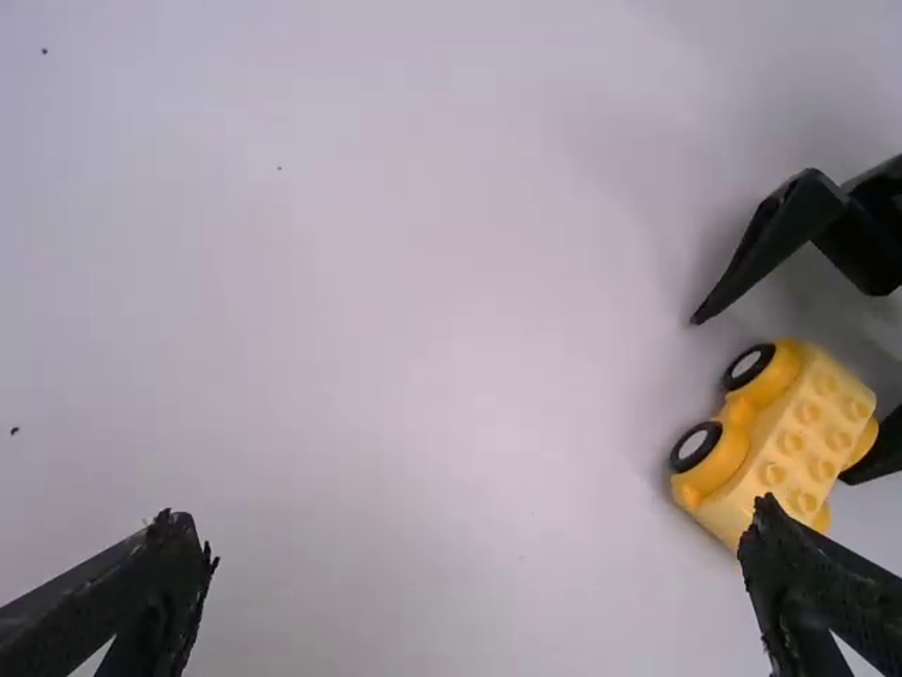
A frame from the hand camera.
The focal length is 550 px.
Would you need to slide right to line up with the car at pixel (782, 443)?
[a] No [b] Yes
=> b
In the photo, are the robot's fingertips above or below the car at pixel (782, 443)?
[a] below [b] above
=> a
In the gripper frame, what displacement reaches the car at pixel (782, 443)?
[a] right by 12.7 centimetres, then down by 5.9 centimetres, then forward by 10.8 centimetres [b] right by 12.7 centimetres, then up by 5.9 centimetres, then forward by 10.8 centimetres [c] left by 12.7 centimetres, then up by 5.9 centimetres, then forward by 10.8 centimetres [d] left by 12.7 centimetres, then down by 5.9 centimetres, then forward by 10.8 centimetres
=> a
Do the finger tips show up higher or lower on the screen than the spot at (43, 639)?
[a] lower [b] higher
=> b
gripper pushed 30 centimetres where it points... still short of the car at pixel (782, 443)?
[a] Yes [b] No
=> b
